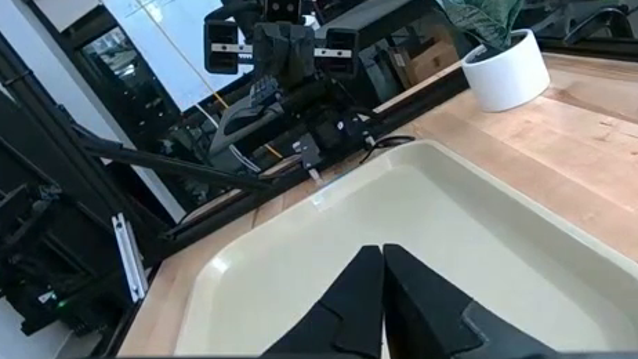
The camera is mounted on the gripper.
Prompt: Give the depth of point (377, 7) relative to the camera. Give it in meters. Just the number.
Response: 1.343

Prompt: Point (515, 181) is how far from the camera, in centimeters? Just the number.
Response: 43.5

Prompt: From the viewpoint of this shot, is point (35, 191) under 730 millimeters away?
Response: no

